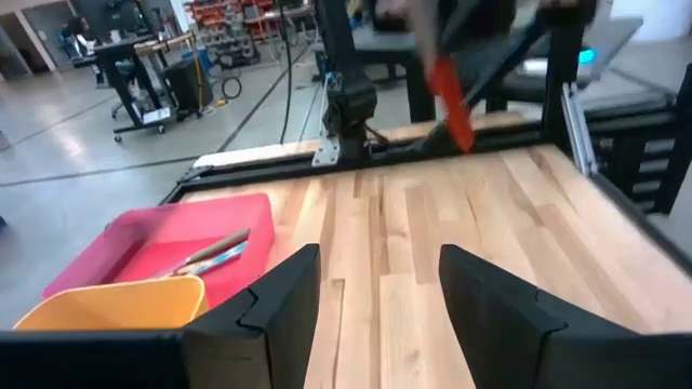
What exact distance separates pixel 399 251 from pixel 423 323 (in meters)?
0.117

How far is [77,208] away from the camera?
2677mm

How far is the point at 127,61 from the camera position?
3.704 meters

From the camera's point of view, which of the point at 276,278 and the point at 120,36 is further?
the point at 120,36

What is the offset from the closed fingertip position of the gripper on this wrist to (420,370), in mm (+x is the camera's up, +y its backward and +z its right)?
(-143, -218, 57)

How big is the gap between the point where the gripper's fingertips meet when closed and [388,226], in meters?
0.409

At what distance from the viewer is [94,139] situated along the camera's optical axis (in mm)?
4034

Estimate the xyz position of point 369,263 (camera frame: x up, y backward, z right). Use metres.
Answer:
(-0.086, -0.459, 0.026)

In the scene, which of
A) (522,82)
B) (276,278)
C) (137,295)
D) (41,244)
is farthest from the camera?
(41,244)

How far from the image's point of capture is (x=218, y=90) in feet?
15.423

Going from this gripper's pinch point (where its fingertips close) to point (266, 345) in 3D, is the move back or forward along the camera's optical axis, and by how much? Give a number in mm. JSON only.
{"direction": "back", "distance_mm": 51}

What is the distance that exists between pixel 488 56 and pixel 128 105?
4.039 m

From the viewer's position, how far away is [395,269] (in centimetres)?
44.0

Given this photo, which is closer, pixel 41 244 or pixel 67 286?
pixel 67 286

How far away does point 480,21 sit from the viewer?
26.8 cm

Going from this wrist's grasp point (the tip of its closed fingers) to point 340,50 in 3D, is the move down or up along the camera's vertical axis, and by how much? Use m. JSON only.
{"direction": "up", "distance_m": 0.262}

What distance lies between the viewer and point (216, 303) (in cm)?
44.5

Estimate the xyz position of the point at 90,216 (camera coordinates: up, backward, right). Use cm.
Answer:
(-13.8, -252.6, -188.7)

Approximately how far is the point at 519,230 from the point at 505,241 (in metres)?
0.028

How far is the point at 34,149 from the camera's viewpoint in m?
4.129

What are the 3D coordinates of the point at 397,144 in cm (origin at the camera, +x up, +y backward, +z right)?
(10.6, -69.7, 9.6)

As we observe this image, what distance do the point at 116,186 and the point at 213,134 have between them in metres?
1.003

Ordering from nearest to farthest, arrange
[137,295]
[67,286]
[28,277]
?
1. [137,295]
2. [67,286]
3. [28,277]

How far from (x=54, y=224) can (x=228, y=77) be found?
125.11 inches

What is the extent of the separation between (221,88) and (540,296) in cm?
521.9

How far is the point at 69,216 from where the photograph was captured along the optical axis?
2579mm
